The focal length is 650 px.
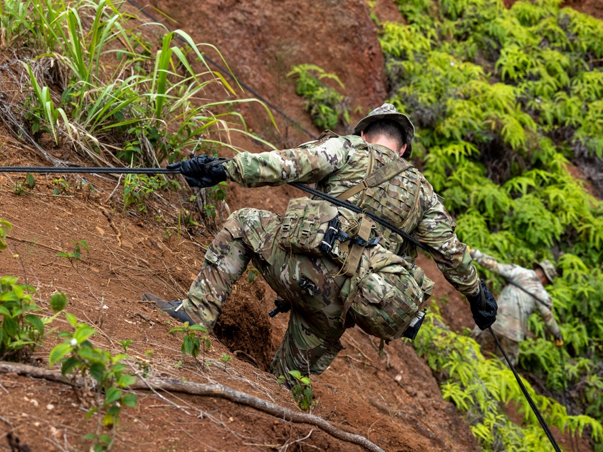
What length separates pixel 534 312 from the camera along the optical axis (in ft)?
27.0

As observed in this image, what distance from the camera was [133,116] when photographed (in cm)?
494

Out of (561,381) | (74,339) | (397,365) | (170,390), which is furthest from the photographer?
(561,381)

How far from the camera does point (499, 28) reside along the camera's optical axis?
10.9 metres

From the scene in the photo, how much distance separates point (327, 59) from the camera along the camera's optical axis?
341 inches

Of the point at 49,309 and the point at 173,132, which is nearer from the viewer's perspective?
the point at 49,309

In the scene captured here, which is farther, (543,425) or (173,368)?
(543,425)

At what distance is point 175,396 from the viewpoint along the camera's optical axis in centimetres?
279

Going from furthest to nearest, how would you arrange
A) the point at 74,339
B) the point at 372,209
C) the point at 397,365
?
1. the point at 397,365
2. the point at 372,209
3. the point at 74,339

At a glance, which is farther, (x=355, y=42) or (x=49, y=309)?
(x=355, y=42)

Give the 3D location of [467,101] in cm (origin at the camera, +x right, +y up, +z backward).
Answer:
(239, 179, -938)

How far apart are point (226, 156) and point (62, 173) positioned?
202cm

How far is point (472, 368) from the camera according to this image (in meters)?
6.55

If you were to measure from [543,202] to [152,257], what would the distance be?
6793mm

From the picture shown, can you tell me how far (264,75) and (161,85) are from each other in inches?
128

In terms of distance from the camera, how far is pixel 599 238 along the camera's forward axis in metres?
9.29

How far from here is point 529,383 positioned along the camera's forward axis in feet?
26.4

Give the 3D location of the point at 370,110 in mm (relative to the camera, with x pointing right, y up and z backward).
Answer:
(923, 1556, -8740)

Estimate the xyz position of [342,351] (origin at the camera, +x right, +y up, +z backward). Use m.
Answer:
(0.35, -1.07, -5.51)

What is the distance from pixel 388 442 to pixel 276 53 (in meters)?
5.37

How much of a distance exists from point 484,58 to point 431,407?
22.8ft

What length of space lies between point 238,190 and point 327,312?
8.61 ft

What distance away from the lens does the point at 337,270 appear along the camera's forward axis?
3489 millimetres
